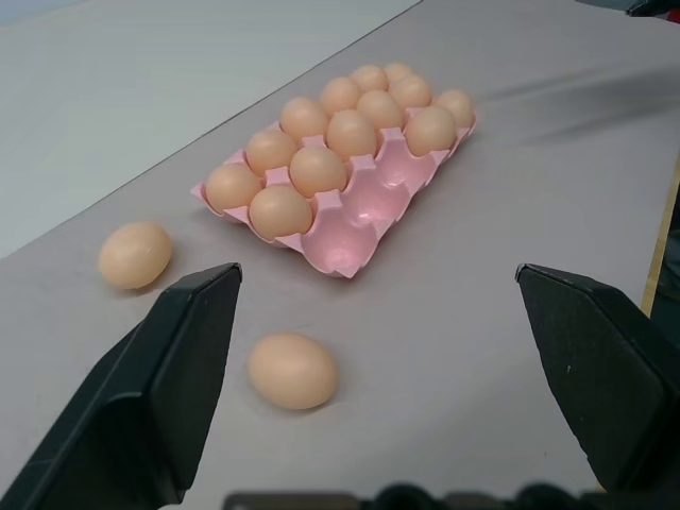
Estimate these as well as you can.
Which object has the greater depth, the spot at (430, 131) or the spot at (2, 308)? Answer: My answer is the spot at (430, 131).
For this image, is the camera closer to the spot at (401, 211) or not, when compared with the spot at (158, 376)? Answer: nope
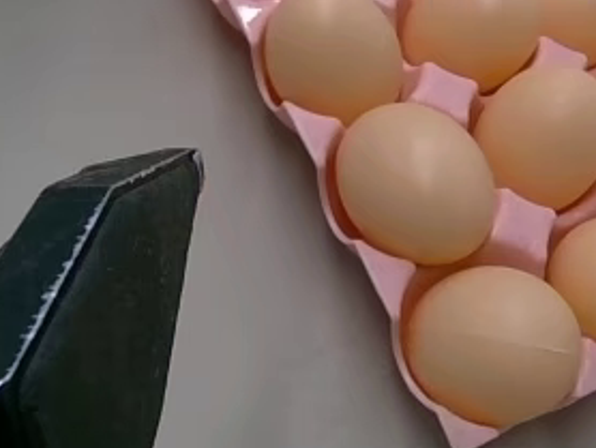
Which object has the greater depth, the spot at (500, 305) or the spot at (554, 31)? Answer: My answer is the spot at (554, 31).
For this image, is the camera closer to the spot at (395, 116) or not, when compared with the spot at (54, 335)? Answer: nope
